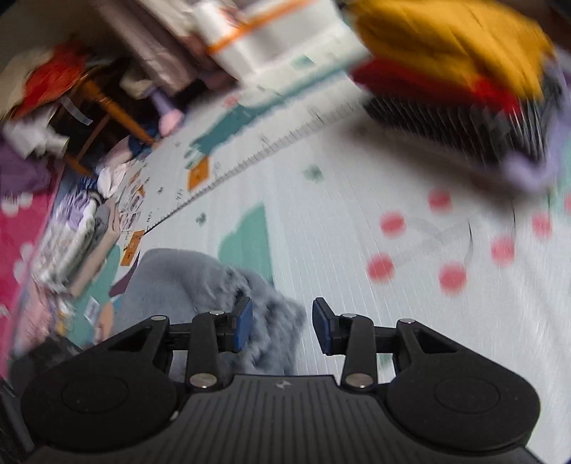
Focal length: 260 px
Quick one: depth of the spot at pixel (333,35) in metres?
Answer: 0.558 meters
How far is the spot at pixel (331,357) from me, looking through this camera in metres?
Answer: 0.193 meters
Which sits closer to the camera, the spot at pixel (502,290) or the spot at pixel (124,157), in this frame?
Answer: the spot at pixel (502,290)
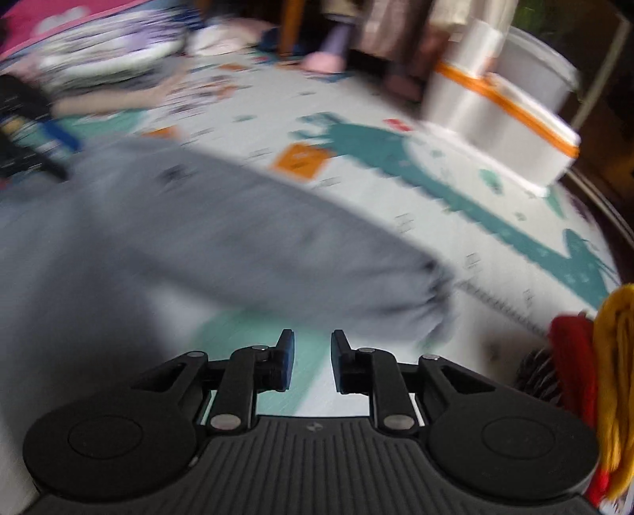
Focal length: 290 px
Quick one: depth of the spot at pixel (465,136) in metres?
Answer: 0.526 meters
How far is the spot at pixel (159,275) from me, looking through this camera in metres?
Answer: 0.220 meters
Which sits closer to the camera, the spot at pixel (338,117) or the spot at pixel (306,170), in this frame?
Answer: the spot at pixel (306,170)
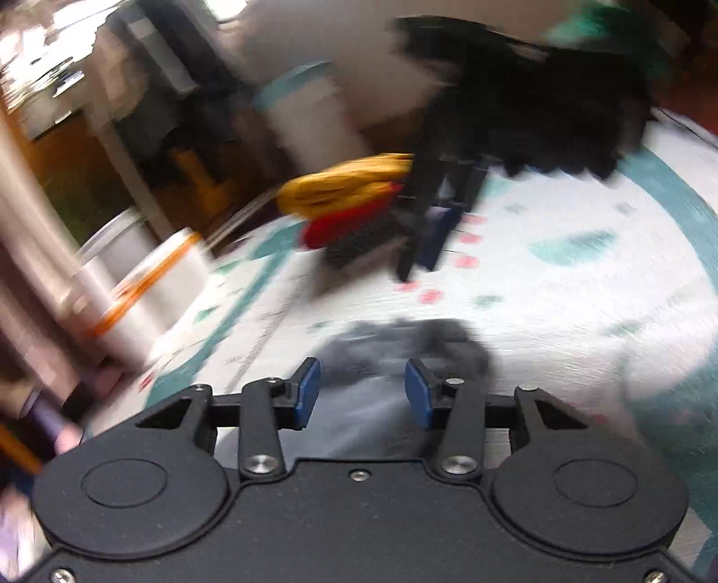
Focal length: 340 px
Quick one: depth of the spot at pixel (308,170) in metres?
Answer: 1.339 meters
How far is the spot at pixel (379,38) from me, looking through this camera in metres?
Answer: 1.104 meters
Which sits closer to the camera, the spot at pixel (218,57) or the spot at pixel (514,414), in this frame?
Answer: the spot at pixel (514,414)
